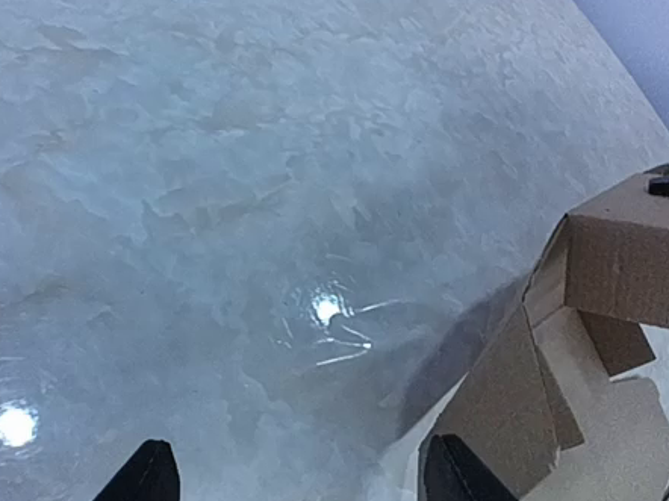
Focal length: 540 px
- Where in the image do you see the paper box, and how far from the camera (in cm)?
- 625,264, 19 centimetres
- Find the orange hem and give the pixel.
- I don't see the orange hem anywhere in the frame.
